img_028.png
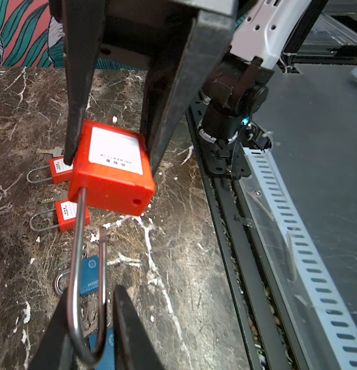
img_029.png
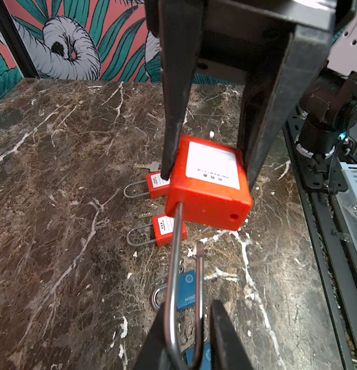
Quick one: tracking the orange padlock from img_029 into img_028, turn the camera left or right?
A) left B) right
A

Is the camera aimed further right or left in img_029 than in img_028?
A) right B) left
B

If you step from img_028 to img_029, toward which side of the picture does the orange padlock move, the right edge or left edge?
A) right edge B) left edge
A

